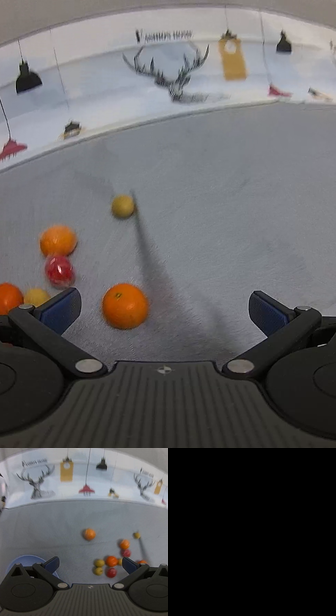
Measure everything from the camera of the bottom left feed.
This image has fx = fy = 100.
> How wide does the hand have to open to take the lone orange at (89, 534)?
3.9 centimetres
